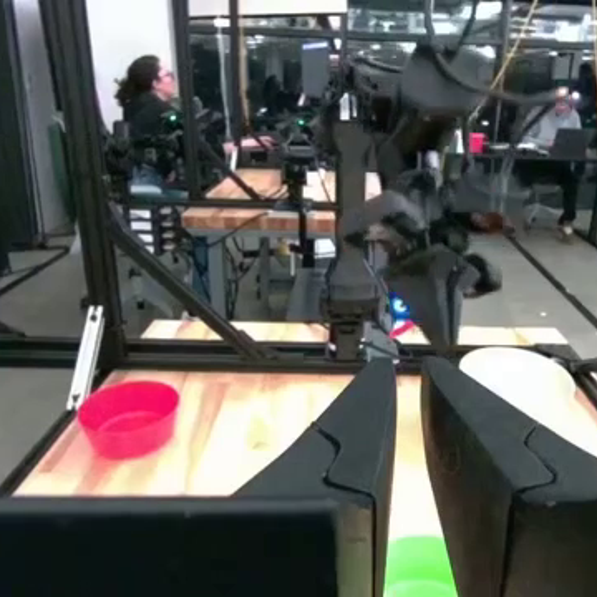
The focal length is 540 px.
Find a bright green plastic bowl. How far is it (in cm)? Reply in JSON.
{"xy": [405, 571], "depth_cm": 50.7}
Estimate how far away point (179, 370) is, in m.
0.841
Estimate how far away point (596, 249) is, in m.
4.659
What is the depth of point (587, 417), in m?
0.767
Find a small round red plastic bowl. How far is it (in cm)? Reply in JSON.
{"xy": [128, 412], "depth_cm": 71.8}
